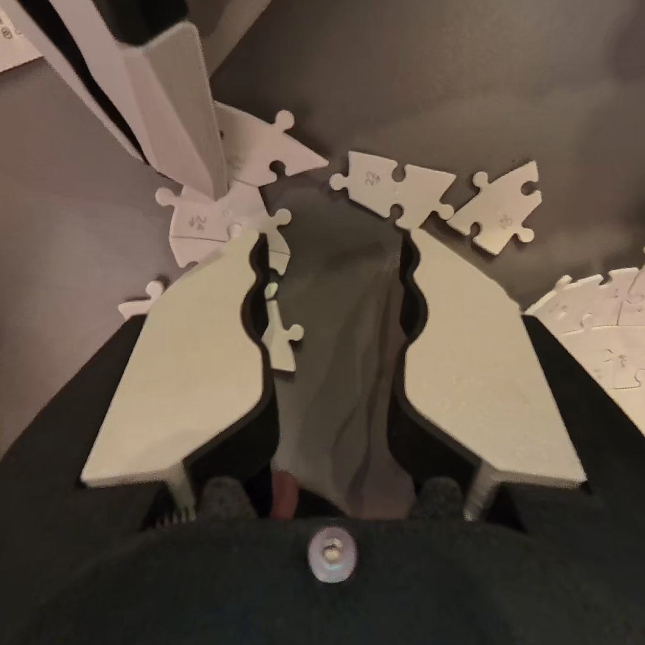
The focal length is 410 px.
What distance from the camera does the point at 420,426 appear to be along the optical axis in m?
0.070

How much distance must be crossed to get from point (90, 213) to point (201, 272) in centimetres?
6.0

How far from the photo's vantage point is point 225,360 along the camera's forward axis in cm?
8.2

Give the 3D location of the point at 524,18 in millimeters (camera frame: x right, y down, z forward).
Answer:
(74, -112, 134)

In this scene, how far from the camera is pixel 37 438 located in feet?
0.232

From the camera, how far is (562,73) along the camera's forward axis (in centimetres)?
14.2

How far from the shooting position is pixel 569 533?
58 mm

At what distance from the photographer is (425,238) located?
0.382ft

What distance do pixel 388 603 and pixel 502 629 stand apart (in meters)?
0.012

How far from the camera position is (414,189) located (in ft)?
0.480

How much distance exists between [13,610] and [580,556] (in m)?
0.068

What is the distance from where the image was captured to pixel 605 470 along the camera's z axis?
64 millimetres

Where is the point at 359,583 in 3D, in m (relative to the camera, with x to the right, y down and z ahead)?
(0.004, 0.029, 0.051)

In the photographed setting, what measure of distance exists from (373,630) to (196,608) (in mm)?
19

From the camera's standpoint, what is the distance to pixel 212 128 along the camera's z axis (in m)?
0.099

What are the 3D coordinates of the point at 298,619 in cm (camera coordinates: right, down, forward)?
(-0.3, 3.1, 4.9)
